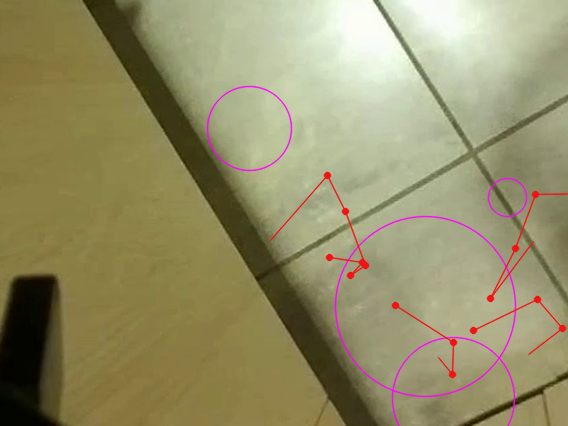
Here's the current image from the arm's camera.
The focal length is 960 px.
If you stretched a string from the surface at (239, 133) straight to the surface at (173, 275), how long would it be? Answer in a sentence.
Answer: The direct distance between the surface at (239, 133) and the surface at (173, 275) works out to 300 mm.
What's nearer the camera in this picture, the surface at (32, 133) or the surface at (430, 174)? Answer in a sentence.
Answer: Depth-wise, of the surface at (32, 133) and the surface at (430, 174), the nearer is the surface at (32, 133).
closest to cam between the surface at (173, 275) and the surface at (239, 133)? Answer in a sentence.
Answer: For the surface at (173, 275) versus the surface at (239, 133), closer to the camera is the surface at (173, 275).
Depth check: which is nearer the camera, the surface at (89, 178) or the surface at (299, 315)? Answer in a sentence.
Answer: The surface at (89, 178) and the surface at (299, 315) differ in depth, and the closer of them is the surface at (89, 178).
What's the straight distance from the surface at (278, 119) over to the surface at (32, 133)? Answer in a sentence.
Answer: Between the surface at (278, 119) and the surface at (32, 133), the distance is 378 mm.
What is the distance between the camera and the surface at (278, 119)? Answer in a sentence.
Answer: From the look of it, the surface at (278, 119) is 1001 mm from the camera.
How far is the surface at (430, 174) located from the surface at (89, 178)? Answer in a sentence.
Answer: As the crow flies, the surface at (430, 174) to the surface at (89, 178) is 394 mm.
